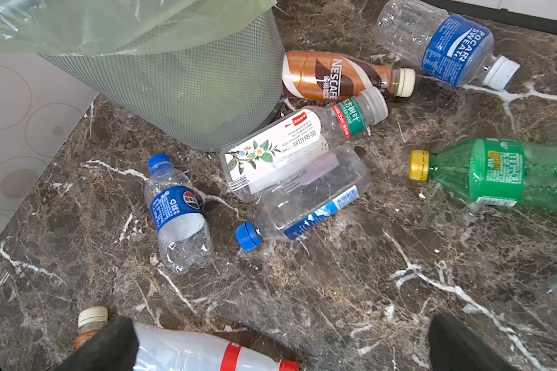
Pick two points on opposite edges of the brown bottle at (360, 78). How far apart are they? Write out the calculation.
Actual size ≈ 16.0 cm
Opposite edges: (282, 74), (414, 81)
Size in pixels = √((414 - 282)² + (81 - 74)²) = 132 px
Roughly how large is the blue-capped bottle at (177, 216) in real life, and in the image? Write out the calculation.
Actual size ≈ 15.4 cm
Opposite edges: (161, 154), (190, 266)
Size in pixels = √((190 - 161)² + (266 - 154)²) = 116 px
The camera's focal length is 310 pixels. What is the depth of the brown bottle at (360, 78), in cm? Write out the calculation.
Depth = focal length · actual size / size in pixels = 310 · 16.0 / 132 = 37.6 cm
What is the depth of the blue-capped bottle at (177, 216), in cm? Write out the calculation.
Depth = focal length · actual size / size in pixels = 310 · 15.4 / 116 = 41.2 cm
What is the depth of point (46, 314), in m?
0.437
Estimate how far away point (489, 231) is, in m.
0.316
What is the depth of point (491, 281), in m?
0.301
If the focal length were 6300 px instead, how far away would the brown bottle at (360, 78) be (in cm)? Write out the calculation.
Depth = focal length · actual size / size in pixels = 6300 · 16.0 / 132 = 763.6 cm
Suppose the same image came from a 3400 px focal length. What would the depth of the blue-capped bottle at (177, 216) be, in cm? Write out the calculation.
Depth = focal length · actual size / size in pixels = 3400 · 15.4 / 116 = 451.4 cm
